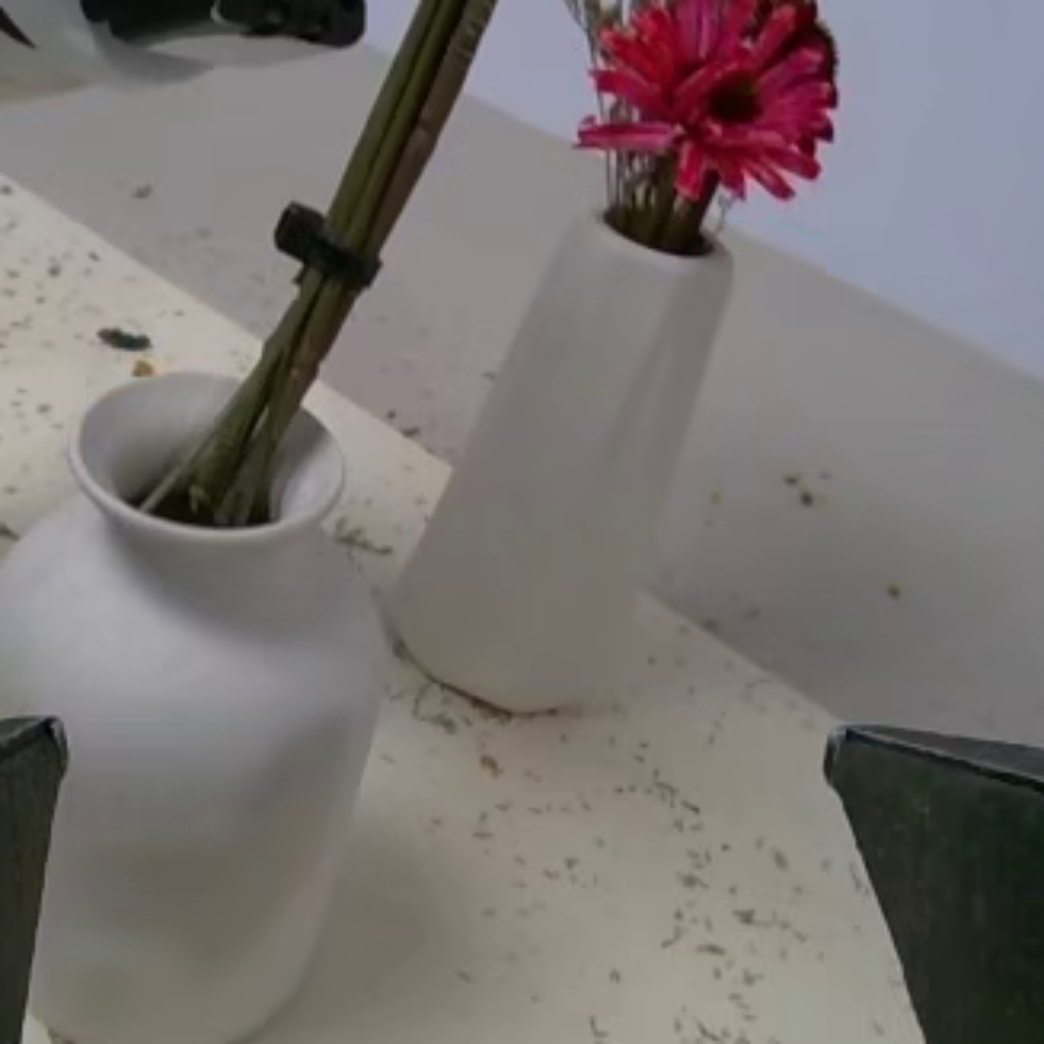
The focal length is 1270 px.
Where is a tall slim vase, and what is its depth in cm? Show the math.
Pixel: (518, 585)
Opposite edges: (477, 698), (662, 253)
Size in the image = sqrt((662 - 477)**2 + (698 - 253)**2) = 482 px
Actual size ~ 14.0 cm
Depth = focal length * actual size / size in the image = 1270 * 14.0 / 482 = 36.9 cm
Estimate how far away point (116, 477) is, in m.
0.225
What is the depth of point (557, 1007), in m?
0.319
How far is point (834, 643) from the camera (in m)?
0.473
